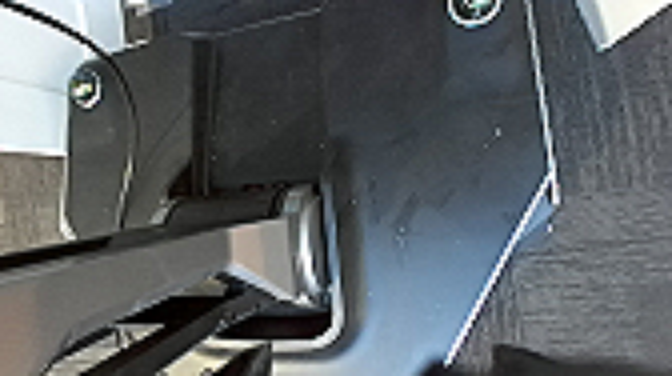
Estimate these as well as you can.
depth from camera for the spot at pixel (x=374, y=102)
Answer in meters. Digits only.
0.415

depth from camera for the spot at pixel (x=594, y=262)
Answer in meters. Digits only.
0.602

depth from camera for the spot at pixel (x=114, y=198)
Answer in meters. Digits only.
0.511

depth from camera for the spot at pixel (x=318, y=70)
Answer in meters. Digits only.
0.477

